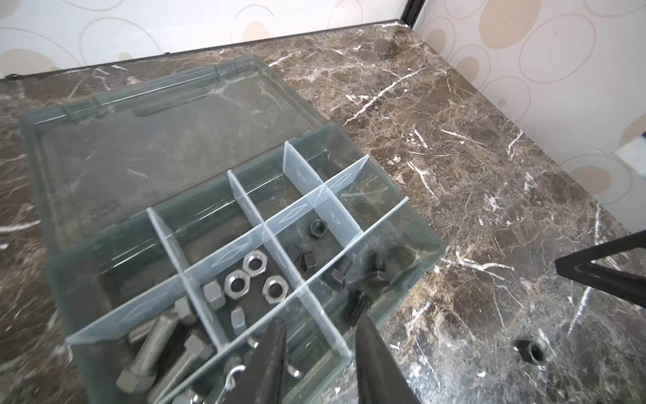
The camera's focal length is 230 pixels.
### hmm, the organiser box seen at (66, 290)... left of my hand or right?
Left

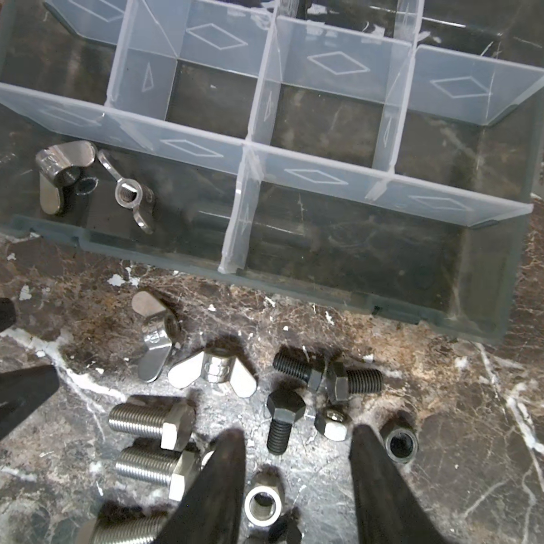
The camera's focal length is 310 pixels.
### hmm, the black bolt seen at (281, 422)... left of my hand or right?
Left

